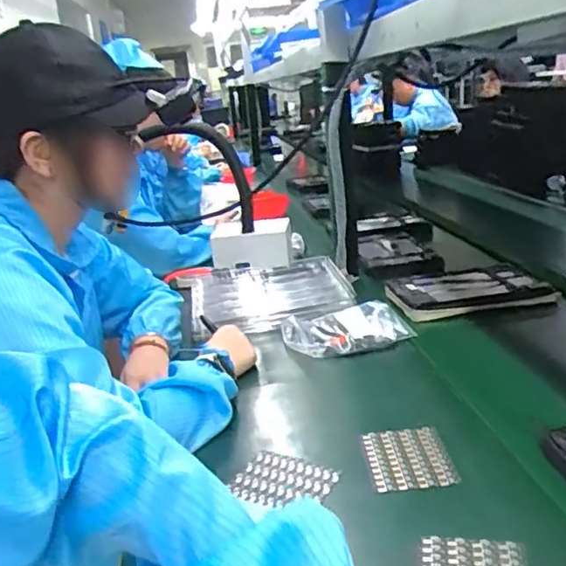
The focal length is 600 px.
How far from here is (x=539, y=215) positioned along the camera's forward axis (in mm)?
1626

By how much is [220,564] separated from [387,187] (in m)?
1.741

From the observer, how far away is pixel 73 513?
1.140ft

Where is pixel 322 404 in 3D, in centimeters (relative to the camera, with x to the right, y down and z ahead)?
(4.8, 14.9, 73.0)

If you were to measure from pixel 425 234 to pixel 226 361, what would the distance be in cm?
84.2

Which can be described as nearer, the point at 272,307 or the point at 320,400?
the point at 320,400

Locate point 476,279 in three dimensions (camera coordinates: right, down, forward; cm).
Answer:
(33.7, -0.5, 105.9)

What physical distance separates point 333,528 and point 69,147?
593mm

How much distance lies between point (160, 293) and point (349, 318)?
0.326 metres

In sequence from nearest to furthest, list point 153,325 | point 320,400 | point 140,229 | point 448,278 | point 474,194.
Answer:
point 320,400, point 153,325, point 448,278, point 140,229, point 474,194

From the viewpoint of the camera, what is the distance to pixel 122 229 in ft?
4.007

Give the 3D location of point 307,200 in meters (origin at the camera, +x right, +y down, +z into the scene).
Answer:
(0.078, -0.268, 1.963)

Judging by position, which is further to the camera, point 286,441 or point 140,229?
point 140,229

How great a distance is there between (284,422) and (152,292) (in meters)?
0.410

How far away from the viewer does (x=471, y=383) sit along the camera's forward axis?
0.763 meters

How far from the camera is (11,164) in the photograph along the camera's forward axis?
78.3 cm

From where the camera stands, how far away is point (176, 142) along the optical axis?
4.849ft

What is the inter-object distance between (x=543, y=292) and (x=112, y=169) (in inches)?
27.23

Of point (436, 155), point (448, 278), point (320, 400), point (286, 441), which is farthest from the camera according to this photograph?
point (436, 155)

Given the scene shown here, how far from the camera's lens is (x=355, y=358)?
33.57 inches

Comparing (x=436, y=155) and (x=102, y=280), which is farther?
(x=436, y=155)

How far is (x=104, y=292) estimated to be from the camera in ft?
3.292

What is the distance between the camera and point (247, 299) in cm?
102.4
